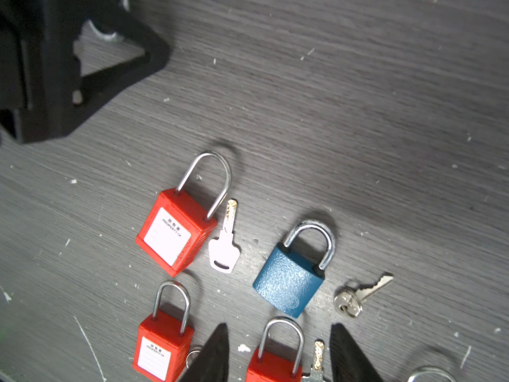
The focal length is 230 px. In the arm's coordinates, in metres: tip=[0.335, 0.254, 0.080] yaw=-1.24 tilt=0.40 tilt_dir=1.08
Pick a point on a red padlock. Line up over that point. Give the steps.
Red padlock: pixel (178, 228)
Where the gripper would land: (303, 274)
Offset right in the picture ≈ -0.083 m
Offset up in the picture ≈ 0.024 m
Picture right, in the arm's axes = (cos(yaw), sin(yaw)) = (cos(-1.24), sin(-1.24)) = (0.325, -0.946)
Picture up, in the arm's axes = (-sin(yaw), cos(yaw)) = (0.946, 0.325)
Move = offset right · picture right + offset up · picture up = -0.083 · (0.325, -0.946) + 0.024 · (0.946, 0.325) = (-0.004, 0.086) m
Goal = tip + move = (0.335, 0.254) + (-0.004, 0.086) = (0.331, 0.340) m
Length of the move = √((-0.004)² + 0.086²) = 0.086 m
Lined up to begin with (within 0.02 m)? 0.086 ≥ 0.02, so no
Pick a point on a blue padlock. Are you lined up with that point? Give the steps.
Blue padlock: pixel (290, 279)
Where the gripper would land: (303, 274)
Offset right in the picture ≈ -0.008 m
Offset up in the picture ≈ -0.005 m
Picture right, in the arm's axes = (cos(yaw), sin(yaw)) = (cos(-1.24), sin(-1.24)) = (0.325, -0.946)
Picture up, in the arm's axes = (-sin(yaw), cos(yaw)) = (0.946, 0.325)
Move = offset right · picture right + offset up · picture up = -0.008 · (0.325, -0.946) + (-0.005) · (0.946, 0.325) = (-0.007, 0.006) m
Goal = tip + move = (0.335, 0.254) + (-0.007, 0.006) = (0.328, 0.260) m
Length of the move = √((-0.007)² + 0.006²) = 0.009 m
Lined up (within 0.02 m)? 0.009 < 0.02, so yes
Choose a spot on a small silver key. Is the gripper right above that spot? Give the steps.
Small silver key: pixel (348, 300)
Where the gripper would land: (303, 274)
Offset right in the picture ≈ 0.029 m
Offset up in the picture ≈ -0.020 m
Picture right, in the arm's axes = (cos(yaw), sin(yaw)) = (cos(-1.24), sin(-1.24)) = (0.325, -0.946)
Picture up, in the arm's axes = (-sin(yaw), cos(yaw)) = (0.946, 0.325)
Move = offset right · picture right + offset up · picture up = 0.029 · (0.325, -0.946) + (-0.020) · (0.946, 0.325) = (-0.009, -0.034) m
Goal = tip + move = (0.335, 0.254) + (-0.009, -0.034) = (0.326, 0.220) m
Length of the move = √((-0.009)² + (-0.034)²) = 0.035 m
Lined up (within 0.02 m)? 0.035 ≥ 0.02, so no
